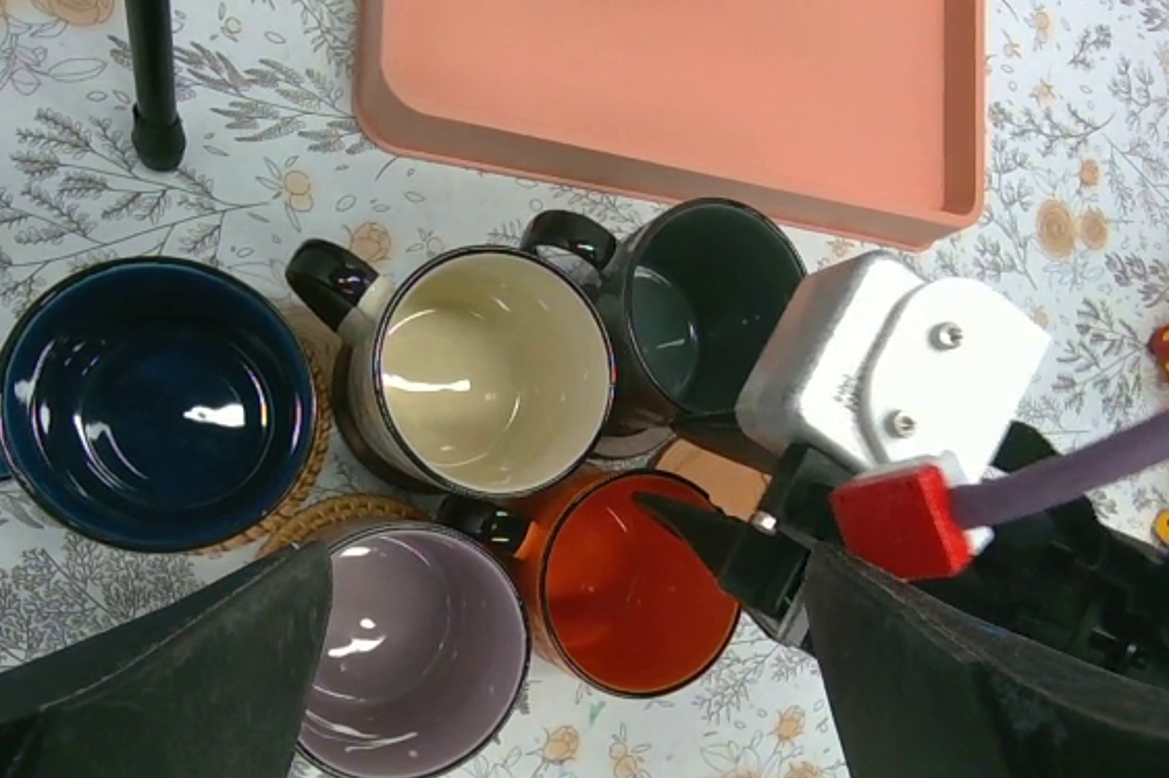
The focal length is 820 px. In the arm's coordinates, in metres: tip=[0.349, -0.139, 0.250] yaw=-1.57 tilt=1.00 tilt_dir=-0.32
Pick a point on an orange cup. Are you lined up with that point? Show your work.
Orange cup: pixel (631, 614)
Going straight down, the gripper lands at: (390, 535)
Offset right in the picture ≈ 0.115 m
Offset up in the picture ≈ -0.037 m
Picture right, in the arm's axes = (cos(yaw), sin(yaw)) = (cos(-1.57), sin(-1.57)) = (0.001, -1.000)
Picture up, in the arm's axes = (-sin(yaw), cos(yaw)) = (1.000, 0.001)
Move = offset right × picture right + offset up × picture up = 0.115 × (0.001, -1.000) + (-0.037) × (1.000, 0.001) = (-0.037, -0.115) m
Goal = tip + move = (0.349, -0.139) + (-0.037, -0.115) = (0.312, -0.254) m
Length of the move = √((-0.037)² + (-0.115)²) = 0.121 m
Lined up (within 0.02 m)? 0.121 ≥ 0.02, so no
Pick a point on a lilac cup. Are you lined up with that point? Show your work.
Lilac cup: pixel (423, 660)
Going straight down, the gripper lands at: (390, 535)
Offset right in the picture ≈ 0.033 m
Offset up in the picture ≈ -0.057 m
Picture right, in the arm's axes = (cos(yaw), sin(yaw)) = (cos(-1.57), sin(-1.57)) = (0.001, -1.000)
Picture up, in the arm's axes = (-sin(yaw), cos(yaw)) = (1.000, 0.001)
Move = offset right × picture right + offset up × picture up = 0.033 × (0.001, -1.000) + (-0.057) × (1.000, 0.001) = (-0.057, -0.033) m
Goal = tip + move = (0.349, -0.139) + (-0.057, -0.033) = (0.292, -0.172) m
Length of the move = √((-0.057)² + (-0.033)²) = 0.066 m
Lined up (within 0.02 m)? 0.066 ≥ 0.02, so no
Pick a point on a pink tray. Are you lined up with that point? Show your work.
Pink tray: pixel (803, 88)
Going straight down, the gripper lands at: (390, 535)
Offset right in the picture ≈ 0.233 m
Offset up in the picture ≈ 0.238 m
Picture right, in the arm's axes = (cos(yaw), sin(yaw)) = (cos(-1.57), sin(-1.57)) = (0.001, -1.000)
Picture up, in the arm's axes = (-sin(yaw), cos(yaw)) = (1.000, 0.001)
Move = offset right × picture right + offset up × picture up = 0.233 × (0.001, -1.000) + 0.238 × (1.000, 0.001) = (0.238, -0.233) m
Goal = tip + move = (0.349, -0.139) + (0.238, -0.233) = (0.587, -0.372) m
Length of the move = √(0.238² + (-0.233)²) = 0.333 m
Lined up (within 0.02 m)? 0.333 ≥ 0.02, so no
